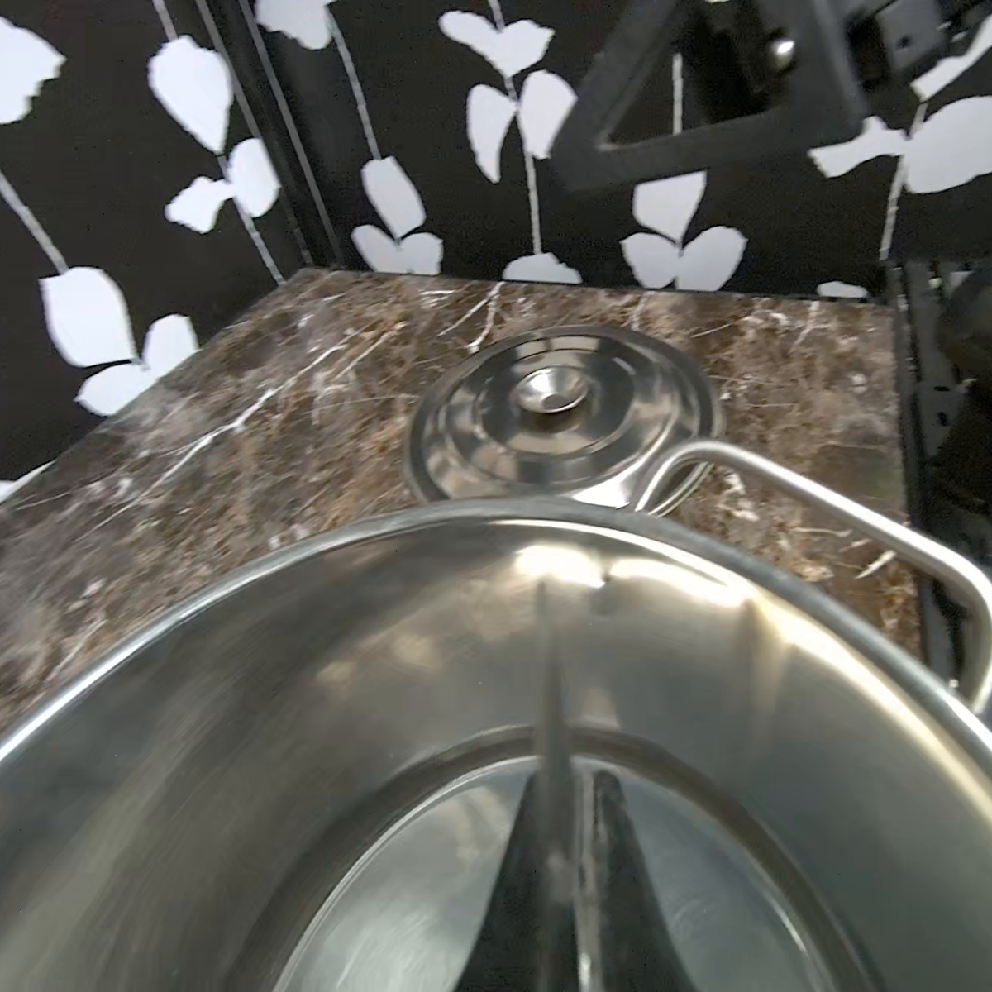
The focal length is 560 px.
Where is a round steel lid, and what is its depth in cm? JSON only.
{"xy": [564, 407], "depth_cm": 43.4}
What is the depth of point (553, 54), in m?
0.56
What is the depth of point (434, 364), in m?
0.55
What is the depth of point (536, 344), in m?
0.53
